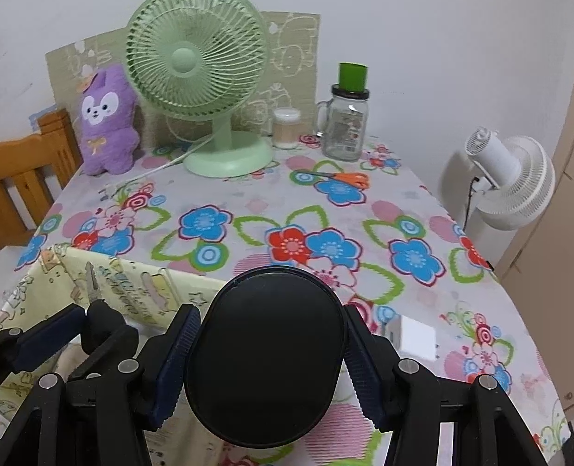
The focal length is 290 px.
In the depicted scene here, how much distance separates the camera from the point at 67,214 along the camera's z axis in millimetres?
384

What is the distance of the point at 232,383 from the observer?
90 millimetres

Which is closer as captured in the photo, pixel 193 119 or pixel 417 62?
pixel 193 119

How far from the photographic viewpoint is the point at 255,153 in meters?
0.500

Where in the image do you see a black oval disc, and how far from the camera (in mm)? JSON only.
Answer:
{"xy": [266, 355], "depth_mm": 97}

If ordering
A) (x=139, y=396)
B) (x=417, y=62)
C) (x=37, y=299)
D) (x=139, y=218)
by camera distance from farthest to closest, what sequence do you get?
(x=417, y=62) → (x=139, y=218) → (x=37, y=299) → (x=139, y=396)

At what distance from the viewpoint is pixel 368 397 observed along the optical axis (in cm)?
7.6

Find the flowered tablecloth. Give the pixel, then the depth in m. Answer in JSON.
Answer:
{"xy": [270, 208], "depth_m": 0.412}

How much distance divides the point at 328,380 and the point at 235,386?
33mm

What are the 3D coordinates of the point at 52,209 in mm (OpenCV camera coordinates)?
(-433, -47, 396)

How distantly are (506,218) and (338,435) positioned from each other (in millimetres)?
682

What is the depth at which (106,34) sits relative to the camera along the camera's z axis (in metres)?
0.383

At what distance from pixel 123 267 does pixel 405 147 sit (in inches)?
28.50

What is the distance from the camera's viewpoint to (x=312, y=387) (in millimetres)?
90

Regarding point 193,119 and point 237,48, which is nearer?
point 237,48

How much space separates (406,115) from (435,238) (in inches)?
16.15

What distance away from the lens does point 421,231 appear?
15.27 inches

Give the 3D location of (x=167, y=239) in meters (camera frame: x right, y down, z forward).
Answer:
(-0.157, 0.008, 0.353)

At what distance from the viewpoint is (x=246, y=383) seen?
3.56 inches
